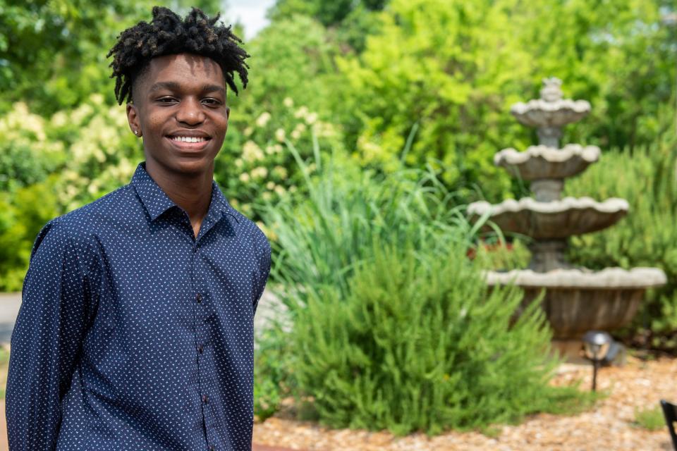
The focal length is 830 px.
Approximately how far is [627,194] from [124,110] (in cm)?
781

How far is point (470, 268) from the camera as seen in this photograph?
5.57 meters

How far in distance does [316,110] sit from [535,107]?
20.1 ft

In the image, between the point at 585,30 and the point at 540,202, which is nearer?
the point at 540,202

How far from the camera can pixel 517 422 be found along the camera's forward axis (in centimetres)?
525

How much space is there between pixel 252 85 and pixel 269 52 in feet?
5.68

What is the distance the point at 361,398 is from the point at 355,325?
44 cm

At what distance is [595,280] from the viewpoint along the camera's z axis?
23.0ft

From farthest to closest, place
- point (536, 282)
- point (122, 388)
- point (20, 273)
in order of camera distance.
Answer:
point (20, 273) > point (536, 282) > point (122, 388)

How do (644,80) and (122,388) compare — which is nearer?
(122,388)

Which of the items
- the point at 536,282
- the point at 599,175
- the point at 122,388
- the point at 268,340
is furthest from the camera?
the point at 599,175

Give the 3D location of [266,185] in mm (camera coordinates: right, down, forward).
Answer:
(-909, -506, 10562)

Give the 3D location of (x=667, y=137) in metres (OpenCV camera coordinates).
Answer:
(3.37, -0.91, 8.53)

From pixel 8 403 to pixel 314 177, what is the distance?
560 cm

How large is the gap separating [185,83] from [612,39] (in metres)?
15.2

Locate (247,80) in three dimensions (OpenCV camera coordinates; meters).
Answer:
(-0.25, -0.40, 2.27)

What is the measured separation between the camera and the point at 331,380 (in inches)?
200

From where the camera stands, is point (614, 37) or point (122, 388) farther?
point (614, 37)

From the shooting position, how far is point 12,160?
53.3 feet

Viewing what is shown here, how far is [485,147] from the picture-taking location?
13633mm

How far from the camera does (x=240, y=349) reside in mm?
2018

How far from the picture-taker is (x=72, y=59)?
11289 mm

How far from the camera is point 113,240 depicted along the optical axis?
1843 millimetres
